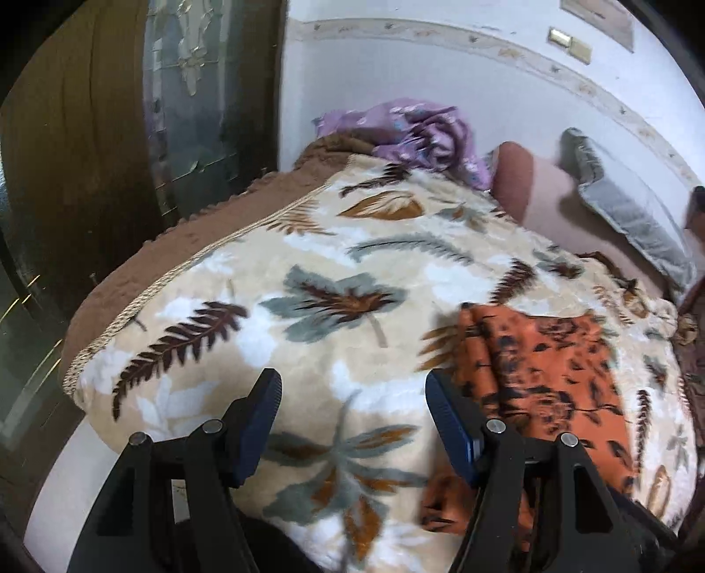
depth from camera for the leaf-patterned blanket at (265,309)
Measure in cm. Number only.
28.4
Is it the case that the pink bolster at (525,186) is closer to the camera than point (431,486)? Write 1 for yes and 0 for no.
0
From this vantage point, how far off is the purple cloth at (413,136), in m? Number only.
0.579
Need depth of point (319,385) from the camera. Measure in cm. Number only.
23.2
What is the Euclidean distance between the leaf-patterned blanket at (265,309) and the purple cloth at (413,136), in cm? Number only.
57.9
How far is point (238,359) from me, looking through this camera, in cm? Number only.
23.8
